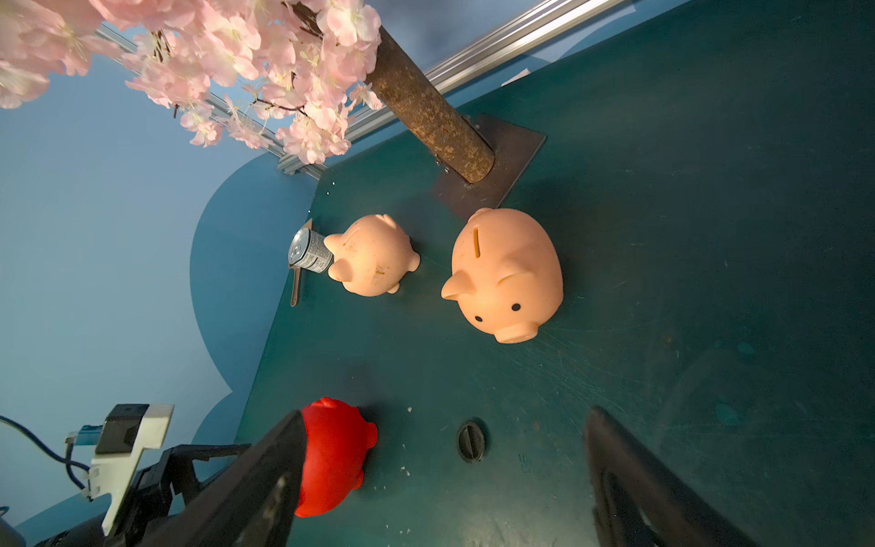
According to the wrist camera, the red piggy bank sits relative to the claw's center line at 252 millimeters down.
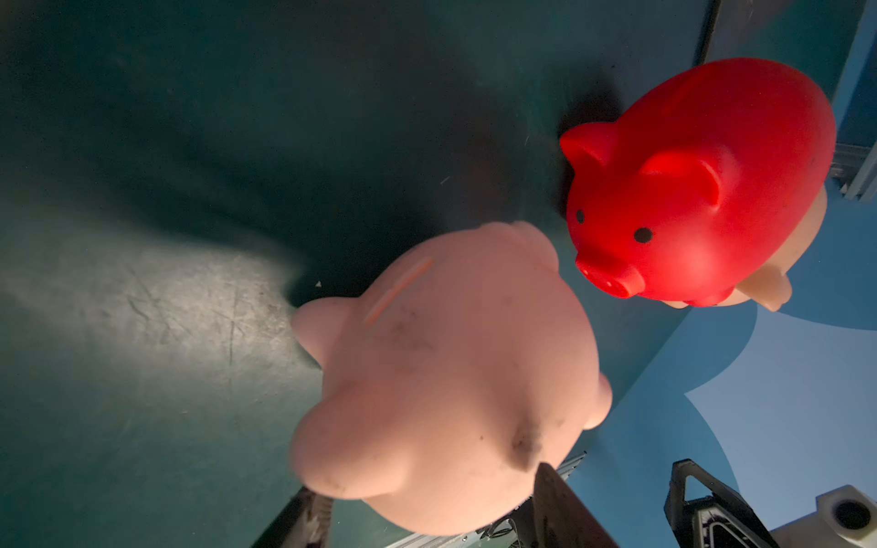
According to the wrist camera, the red piggy bank sits relative to the claw's center line at 66 millimeters up.
